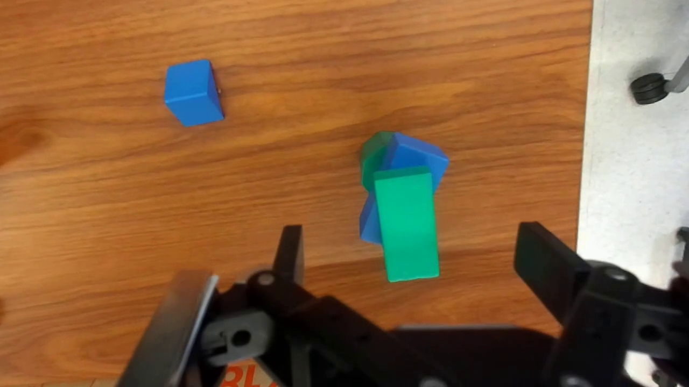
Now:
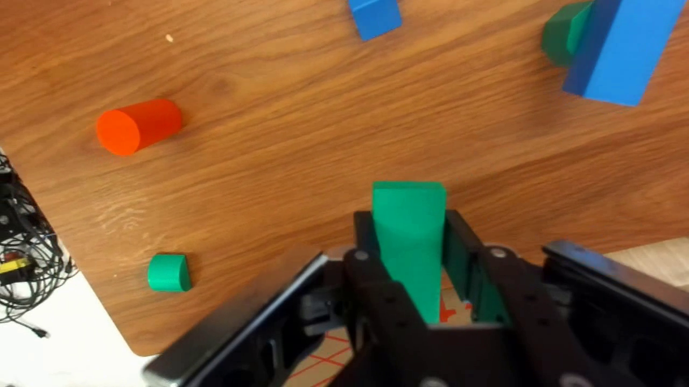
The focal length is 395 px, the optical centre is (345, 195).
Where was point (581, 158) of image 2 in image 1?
[382, 267]
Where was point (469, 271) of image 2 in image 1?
on the gripper
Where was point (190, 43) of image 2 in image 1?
[3, 90]
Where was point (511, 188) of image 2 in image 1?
[319, 283]
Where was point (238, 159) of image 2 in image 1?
[50, 213]
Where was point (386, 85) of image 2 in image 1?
[206, 171]
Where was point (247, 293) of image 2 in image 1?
on the gripper
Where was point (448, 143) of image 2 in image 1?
[263, 234]
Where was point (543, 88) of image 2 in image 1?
[352, 201]
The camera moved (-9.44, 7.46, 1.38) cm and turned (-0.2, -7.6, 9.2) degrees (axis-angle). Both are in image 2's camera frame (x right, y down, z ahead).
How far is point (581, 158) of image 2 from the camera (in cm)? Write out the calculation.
Match in image 1: (382, 267)
Lens distortion: small
With the camera's turn undone = (382, 267) rotated by (0.2, 7.6, -9.2) degrees = (447, 256)
Shift in x = 447 - 581 = -134 px
Pixels from centre = 447 - 345 = 102 px
Depth = (focal length * move right - pixels from centre * move ahead) / shift = (395 * (-9.44) - 102 * 1.38) / (-134) = (-3728.8 - 140.76) / (-134) = -3869.56 / (-134) = 28.9 cm
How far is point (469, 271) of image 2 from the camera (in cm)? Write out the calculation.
Match in image 1: it moves with the camera, so can't triangulate
Depth ≈ 13.7 cm
